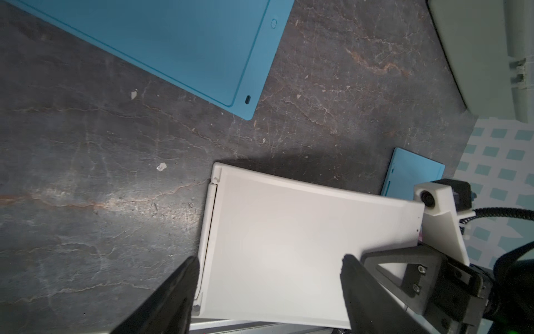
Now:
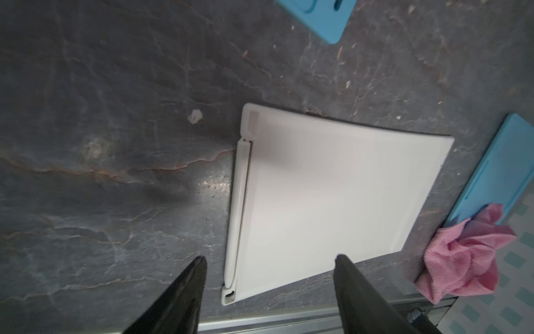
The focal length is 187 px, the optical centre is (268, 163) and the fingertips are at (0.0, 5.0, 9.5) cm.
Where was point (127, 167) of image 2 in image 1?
[115, 201]
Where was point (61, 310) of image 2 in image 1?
[55, 311]
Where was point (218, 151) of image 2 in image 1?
[177, 187]
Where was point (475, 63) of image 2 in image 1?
[355, 119]
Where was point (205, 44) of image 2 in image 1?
[168, 127]
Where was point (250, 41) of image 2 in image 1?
[195, 123]
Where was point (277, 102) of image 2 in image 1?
[216, 154]
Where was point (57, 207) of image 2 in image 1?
[66, 230]
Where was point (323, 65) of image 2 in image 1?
[244, 131]
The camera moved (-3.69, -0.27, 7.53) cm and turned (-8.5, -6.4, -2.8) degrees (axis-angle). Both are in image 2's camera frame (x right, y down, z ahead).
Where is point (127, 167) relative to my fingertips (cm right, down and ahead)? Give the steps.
In image 1: (115, 201)
Lens distortion: small
Corrected for the turn = (115, 201) rotated by (8.5, 6.4, 2.8) degrees = (148, 165)
Disparity in x = 148 - 127 = 21 px
Pixels from centre = 148 - 268 = -120 px
Depth = (focal length * move right - pixels from centre * move ahead) / disparity = (187 * (-3.69) - (-120) * 7.53) / 21 = (-690.03 - (-903.6)) / 21 = 213.57 / 21 = 10.2 cm
Right of the camera = (x - centre x) * depth / focal length = (127 - 268) * 10.2 / 187 = -7.7 cm
Down from the camera = (y - centre y) * depth / focal length = (167 - 163) * 10.2 / 187 = 0.2 cm
Offset = (right, down, depth) - fingertips = (-7.7, 0.2, 10.2) - (0.0, 5.0, 9.5) = (-7.7, -4.8, 0.7) cm
Between the fingers? no
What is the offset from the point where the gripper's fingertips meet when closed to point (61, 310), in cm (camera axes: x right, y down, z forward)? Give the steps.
In image 1: (55, 311)
Lens distortion: small
Corrected for the turn = (55, 311) rotated by (8.5, 6.4, 2.8) degrees = (108, 250)
Disparity in y = 250 - 310 = -60 px
Pixels from centre = 250 - 163 = 87 px
Depth = (focal length * move down - pixels from centre * move ahead) / disparity = (187 * (-0.27) - 87 * 7.53) / (-60) = (-50.49 - 655.11) / (-60) = -705.6 / (-60) = 11.8 cm
Right of the camera: about -13.1 cm
Down from the camera: about 8.8 cm
Offset = (right, down, depth) - fingertips = (-13.1, 8.8, 11.8) - (0.0, 5.0, 9.5) = (-13.1, 3.8, 2.3) cm
Between the fingers? no
